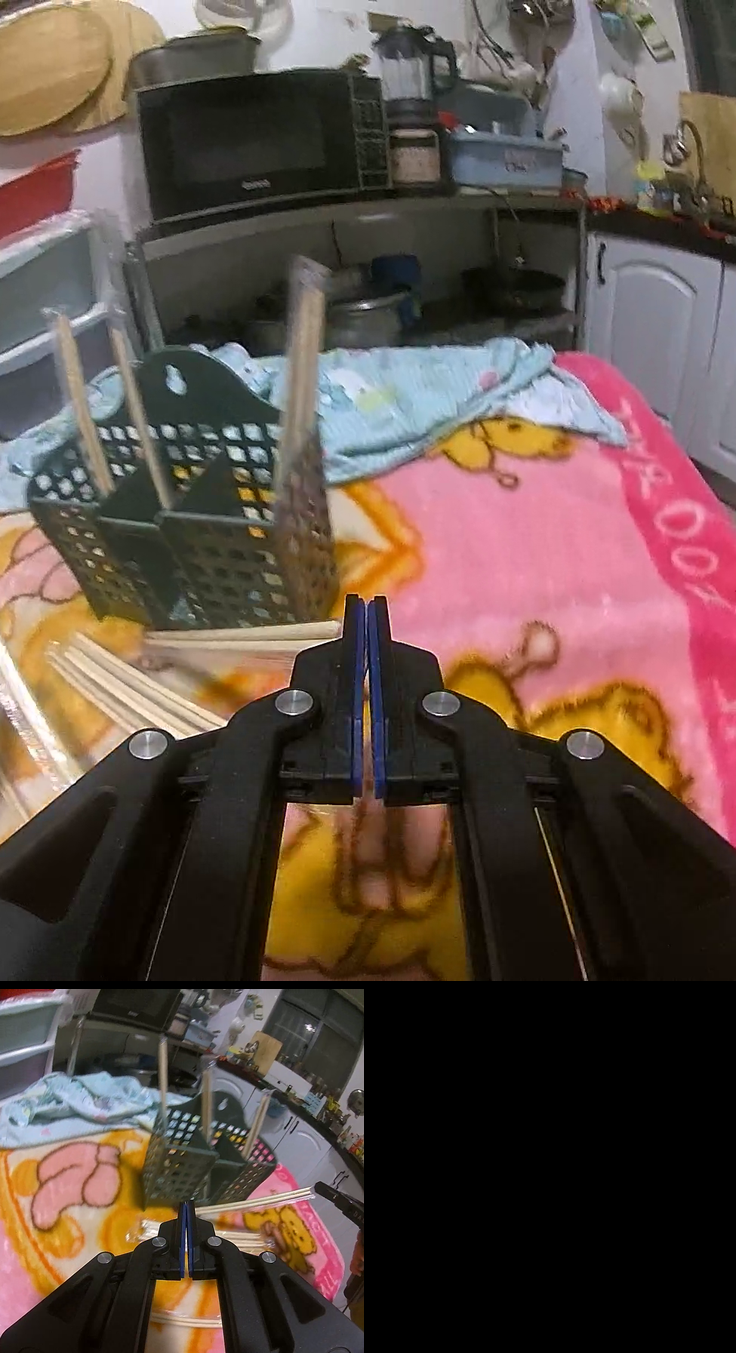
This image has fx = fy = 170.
[request] If you stretched a string from the spot at (159, 1209) straight to the spot at (220, 1241), how long would it be? I need it in centimetres.
[reply] 17.1 cm
[request] If you stretched a string from the spot at (304, 1050) straight to the spot at (278, 1153), how long would it be? I need it in centimetres.
[reply] 133.3 cm
[request] If you stretched a string from the spot at (75, 1228) straight to the spot at (100, 1074), how long would it be? I need it in centimetres.
[reply] 41.7 cm
[request] Along the viewing direction, how far away is the spot at (304, 1050)? I need it in centimetres.
[reply] 121.7 cm
[request] i need the depth for the spot at (159, 1209)
I need it in centimetres.
[reply] 23.9 cm
